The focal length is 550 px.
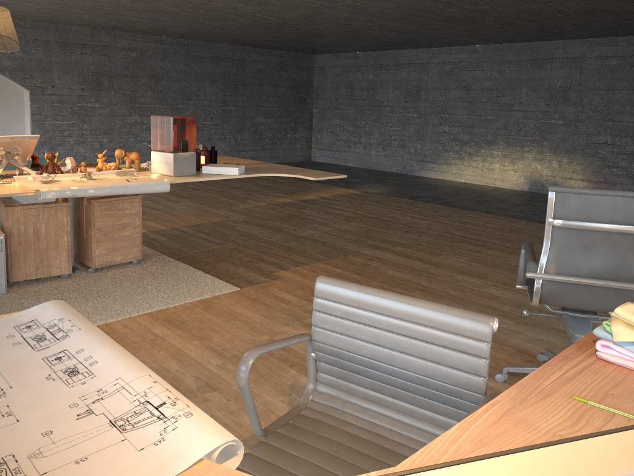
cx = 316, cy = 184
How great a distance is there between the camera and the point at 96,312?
132 inches

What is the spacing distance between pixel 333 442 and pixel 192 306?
2348 mm

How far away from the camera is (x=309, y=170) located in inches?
193

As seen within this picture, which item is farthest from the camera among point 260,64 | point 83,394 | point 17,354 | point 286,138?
point 286,138

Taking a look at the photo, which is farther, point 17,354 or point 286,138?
point 286,138

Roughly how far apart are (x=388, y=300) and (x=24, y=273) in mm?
3272

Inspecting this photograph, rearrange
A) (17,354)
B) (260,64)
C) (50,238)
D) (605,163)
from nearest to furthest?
1. (17,354)
2. (50,238)
3. (605,163)
4. (260,64)

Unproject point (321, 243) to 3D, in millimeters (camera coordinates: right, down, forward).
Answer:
(45, 565, 5239)

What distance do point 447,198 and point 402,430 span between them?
749cm

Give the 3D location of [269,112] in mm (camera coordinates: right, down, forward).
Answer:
(-1108, -1669, 12615)

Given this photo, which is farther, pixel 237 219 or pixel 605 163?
pixel 605 163

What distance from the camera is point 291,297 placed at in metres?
3.76

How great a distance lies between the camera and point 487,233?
19.5 ft

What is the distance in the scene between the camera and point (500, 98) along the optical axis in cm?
998

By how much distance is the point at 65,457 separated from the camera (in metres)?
0.89

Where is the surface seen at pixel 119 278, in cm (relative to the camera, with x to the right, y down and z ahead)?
(-145, 69, 401)

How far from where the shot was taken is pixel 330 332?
1.46 meters

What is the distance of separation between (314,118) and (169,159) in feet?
31.4

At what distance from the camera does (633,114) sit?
843 cm

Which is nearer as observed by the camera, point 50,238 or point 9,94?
point 50,238

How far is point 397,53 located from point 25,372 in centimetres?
1113

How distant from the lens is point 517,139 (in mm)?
9796

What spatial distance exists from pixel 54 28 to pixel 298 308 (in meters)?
7.89
